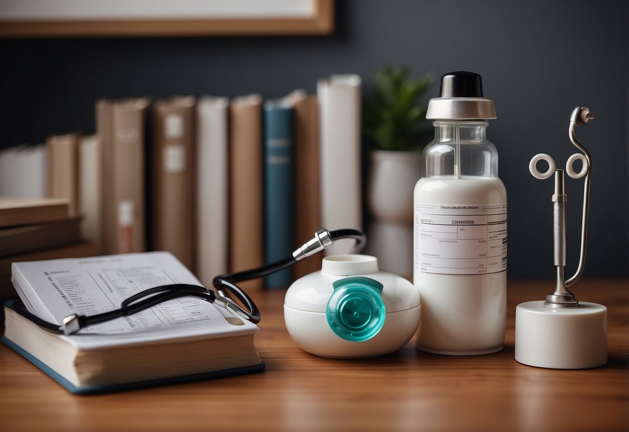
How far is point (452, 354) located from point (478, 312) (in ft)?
0.16

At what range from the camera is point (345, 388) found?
1.72 feet

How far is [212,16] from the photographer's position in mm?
1089

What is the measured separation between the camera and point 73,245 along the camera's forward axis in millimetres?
896

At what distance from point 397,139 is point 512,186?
0.23 metres

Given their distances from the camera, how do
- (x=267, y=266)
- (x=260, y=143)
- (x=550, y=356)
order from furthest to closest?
(x=260, y=143), (x=267, y=266), (x=550, y=356)

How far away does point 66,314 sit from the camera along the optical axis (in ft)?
1.83

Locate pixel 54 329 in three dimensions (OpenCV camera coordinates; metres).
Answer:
(-0.22, 0.09, 0.53)

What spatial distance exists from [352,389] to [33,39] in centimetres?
92

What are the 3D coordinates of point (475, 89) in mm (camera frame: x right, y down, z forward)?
(147, -116, 587)

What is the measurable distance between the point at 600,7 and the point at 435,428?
0.91m

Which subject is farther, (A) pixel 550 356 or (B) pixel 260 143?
(B) pixel 260 143

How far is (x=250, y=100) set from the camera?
1021mm

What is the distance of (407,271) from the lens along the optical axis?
1.04 metres

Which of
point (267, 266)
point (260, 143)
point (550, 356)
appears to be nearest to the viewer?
point (550, 356)

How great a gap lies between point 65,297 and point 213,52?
0.64 meters

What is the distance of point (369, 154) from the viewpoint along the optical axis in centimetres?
105

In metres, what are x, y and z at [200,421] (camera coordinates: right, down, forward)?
(-0.08, 0.15, 0.46)

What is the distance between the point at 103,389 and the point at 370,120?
69cm

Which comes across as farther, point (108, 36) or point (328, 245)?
point (108, 36)

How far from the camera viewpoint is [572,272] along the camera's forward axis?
3.67 ft

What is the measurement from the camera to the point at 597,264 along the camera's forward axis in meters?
1.14

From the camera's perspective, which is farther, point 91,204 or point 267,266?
point 91,204
